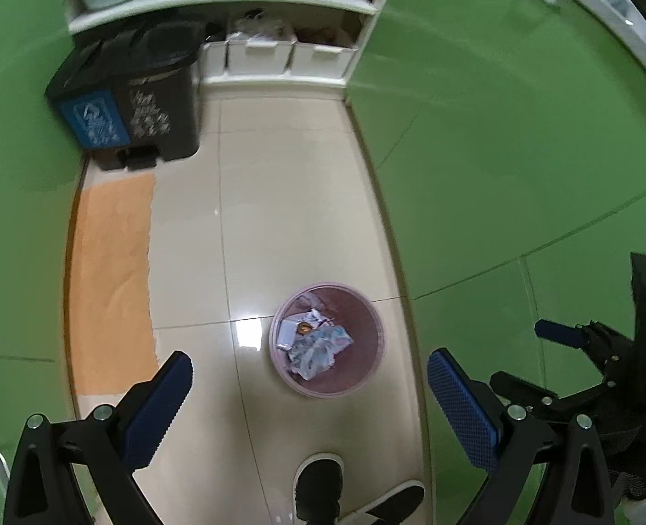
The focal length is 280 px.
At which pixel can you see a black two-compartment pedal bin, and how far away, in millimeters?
(132, 110), 491 millimeters

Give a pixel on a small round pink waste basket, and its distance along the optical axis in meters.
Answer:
(367, 366), 0.514 meters

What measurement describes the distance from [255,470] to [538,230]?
0.77 metres

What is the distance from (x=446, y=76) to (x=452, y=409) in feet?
2.02

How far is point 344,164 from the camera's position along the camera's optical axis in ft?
2.86

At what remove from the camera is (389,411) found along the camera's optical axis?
2.194 feet

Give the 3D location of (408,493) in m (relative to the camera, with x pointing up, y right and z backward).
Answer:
(-0.651, 0.257, -0.578)

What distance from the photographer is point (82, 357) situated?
49.8 centimetres

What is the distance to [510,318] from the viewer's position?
0.40 m

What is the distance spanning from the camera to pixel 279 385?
2.048 ft

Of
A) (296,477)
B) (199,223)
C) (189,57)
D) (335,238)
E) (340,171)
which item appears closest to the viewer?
(189,57)

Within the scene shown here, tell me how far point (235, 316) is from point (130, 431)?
2.034ft

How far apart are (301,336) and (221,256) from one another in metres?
0.29

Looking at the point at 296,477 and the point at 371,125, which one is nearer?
the point at 296,477

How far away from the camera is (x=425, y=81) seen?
519mm

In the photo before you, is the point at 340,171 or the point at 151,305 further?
the point at 340,171

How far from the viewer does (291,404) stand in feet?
2.02

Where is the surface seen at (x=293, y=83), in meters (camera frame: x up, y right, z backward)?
(0.641, -0.097, -0.864)

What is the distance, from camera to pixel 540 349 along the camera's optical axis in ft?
1.11

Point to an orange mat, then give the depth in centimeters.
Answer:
[109,279], 58.2 centimeters
